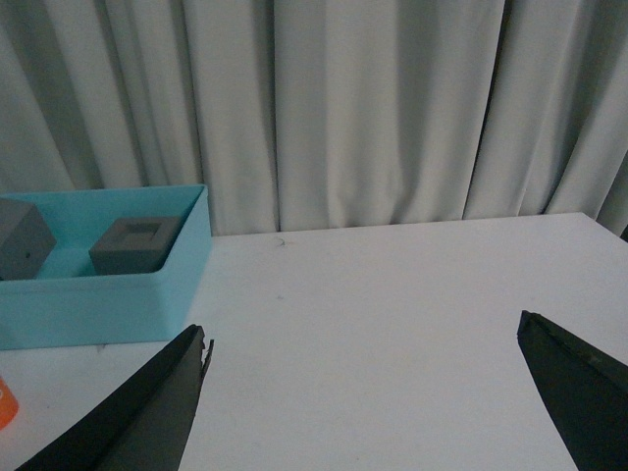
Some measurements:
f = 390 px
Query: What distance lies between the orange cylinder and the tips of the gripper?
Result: The orange cylinder lies roughly 16.7 in from the fingertips.
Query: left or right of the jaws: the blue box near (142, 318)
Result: The blue box near (142, 318) lies to the gripper's left.
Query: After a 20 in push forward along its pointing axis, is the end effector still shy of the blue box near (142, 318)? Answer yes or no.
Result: no
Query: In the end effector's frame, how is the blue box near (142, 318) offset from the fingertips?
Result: Measured from the fingertips in the end effector's frame, the blue box near (142, 318) lies 8.0 in left, 8.9 in down and 10.2 in forward.
